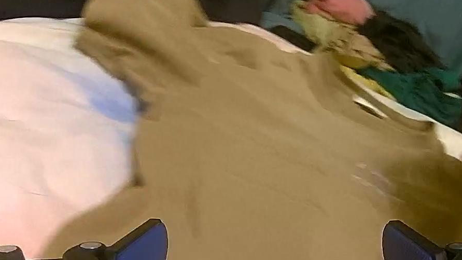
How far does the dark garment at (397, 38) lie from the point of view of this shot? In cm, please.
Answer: That's 142.7 cm.
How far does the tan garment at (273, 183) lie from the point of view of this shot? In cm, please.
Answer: That's 33.8 cm.
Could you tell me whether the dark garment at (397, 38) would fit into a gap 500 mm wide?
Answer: yes
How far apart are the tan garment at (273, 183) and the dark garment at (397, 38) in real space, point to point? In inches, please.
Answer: Close to 49.7 in.
